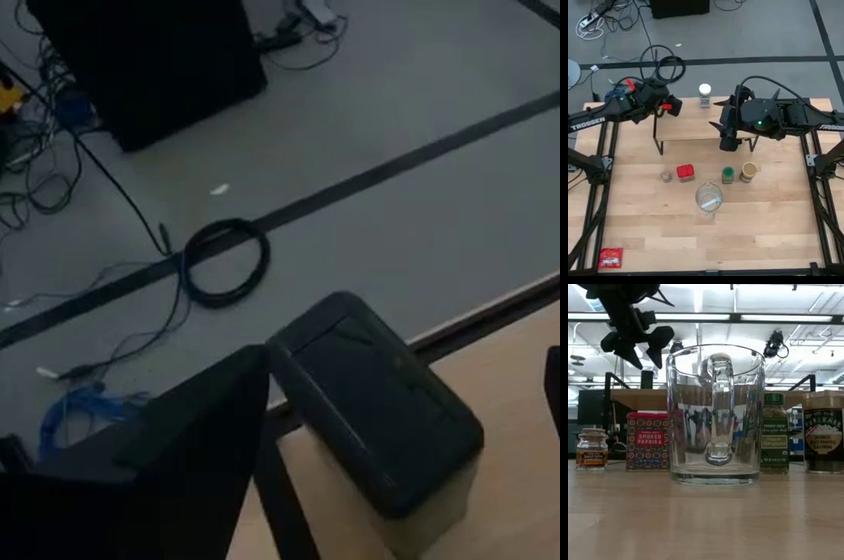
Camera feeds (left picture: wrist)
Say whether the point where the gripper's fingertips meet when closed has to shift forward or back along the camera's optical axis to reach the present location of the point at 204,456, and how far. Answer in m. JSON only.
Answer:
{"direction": "back", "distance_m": 0.029}

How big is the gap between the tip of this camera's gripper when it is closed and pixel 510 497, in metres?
0.098

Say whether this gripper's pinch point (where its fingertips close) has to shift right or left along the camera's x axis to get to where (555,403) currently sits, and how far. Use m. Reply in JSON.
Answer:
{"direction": "right", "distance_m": 0.028}

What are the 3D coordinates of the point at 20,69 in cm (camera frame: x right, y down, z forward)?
(-101.0, -83.5, 217.9)

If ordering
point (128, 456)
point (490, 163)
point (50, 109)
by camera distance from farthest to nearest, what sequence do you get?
point (50, 109) > point (490, 163) > point (128, 456)

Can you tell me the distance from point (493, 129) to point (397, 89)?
0.419 m

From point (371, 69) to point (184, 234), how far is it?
3.207 feet

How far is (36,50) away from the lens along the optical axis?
2253 mm

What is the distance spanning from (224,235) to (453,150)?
0.777 m

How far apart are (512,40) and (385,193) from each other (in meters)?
0.923

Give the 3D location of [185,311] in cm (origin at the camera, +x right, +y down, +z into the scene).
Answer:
(-25.4, 8.9, 145.7)

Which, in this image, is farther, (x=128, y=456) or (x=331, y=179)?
(x=331, y=179)

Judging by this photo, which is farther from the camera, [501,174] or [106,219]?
[106,219]

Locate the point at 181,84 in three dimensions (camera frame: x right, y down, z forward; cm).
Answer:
(-33.5, -67.8, 182.8)

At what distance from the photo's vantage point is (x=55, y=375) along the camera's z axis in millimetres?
1434

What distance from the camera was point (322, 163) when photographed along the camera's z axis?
5.502ft

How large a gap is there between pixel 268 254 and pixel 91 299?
1.755ft

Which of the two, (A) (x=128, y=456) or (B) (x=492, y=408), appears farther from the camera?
(B) (x=492, y=408)

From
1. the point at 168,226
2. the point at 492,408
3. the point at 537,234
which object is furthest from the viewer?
the point at 168,226

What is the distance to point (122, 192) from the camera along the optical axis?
5.978ft

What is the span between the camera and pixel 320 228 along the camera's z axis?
151.5 centimetres

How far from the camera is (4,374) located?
58.58 inches

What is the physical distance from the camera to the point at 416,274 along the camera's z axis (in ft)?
4.366

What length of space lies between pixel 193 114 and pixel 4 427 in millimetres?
1183

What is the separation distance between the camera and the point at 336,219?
1.517 meters

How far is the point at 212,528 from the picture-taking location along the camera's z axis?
3.19 inches

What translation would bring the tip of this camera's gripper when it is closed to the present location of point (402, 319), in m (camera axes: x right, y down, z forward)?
(0.285, 0.082, 1.155)
